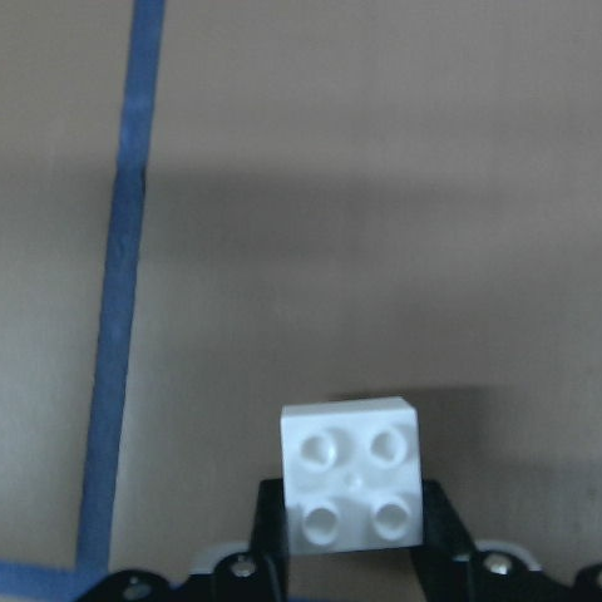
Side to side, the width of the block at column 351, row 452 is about 33 mm.
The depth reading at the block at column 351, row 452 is 140 mm.
